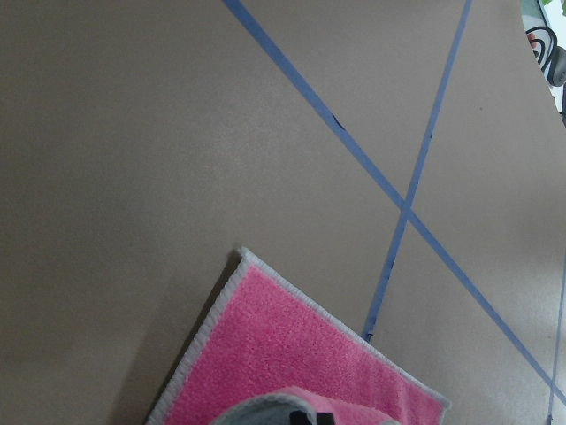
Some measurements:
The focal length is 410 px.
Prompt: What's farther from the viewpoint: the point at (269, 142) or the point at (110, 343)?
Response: The point at (269, 142) is deeper.

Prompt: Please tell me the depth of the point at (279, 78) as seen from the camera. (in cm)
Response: Approximately 24.9 centimeters.

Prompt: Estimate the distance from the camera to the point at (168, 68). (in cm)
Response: Around 20.1 centimeters.

